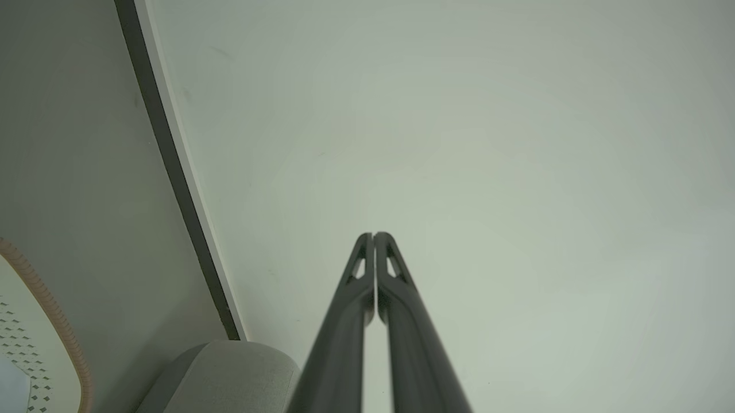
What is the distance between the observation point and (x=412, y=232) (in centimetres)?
71.4

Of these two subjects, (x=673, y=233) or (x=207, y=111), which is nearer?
(x=207, y=111)

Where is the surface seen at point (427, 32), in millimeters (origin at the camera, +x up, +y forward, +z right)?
(343, 507, 109)

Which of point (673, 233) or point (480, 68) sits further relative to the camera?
point (673, 233)

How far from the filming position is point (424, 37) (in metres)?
0.512

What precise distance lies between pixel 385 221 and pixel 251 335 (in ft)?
2.030

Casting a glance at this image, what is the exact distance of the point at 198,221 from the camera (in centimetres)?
70.1

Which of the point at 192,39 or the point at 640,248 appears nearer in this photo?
the point at 192,39

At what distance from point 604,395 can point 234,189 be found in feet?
4.924

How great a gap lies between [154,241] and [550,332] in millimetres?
1130

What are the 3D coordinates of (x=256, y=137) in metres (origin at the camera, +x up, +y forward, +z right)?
(0.178, 0.608, -0.242)

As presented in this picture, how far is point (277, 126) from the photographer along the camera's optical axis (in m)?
0.596

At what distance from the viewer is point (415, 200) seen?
0.671 meters

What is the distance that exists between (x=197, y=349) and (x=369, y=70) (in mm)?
751

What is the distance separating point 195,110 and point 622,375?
1567 mm

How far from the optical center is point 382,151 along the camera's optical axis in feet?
2.023

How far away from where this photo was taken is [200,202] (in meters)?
0.681

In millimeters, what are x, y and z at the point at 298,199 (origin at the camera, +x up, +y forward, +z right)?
(47, 678, -168)

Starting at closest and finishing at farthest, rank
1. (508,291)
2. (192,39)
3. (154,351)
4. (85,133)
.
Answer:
1. (85,133)
2. (192,39)
3. (154,351)
4. (508,291)

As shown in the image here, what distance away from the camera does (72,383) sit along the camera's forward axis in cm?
32.4

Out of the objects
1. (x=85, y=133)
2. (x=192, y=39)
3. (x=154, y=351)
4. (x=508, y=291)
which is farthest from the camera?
(x=508, y=291)

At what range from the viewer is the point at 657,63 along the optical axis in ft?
1.656

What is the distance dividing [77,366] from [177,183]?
1.432 ft
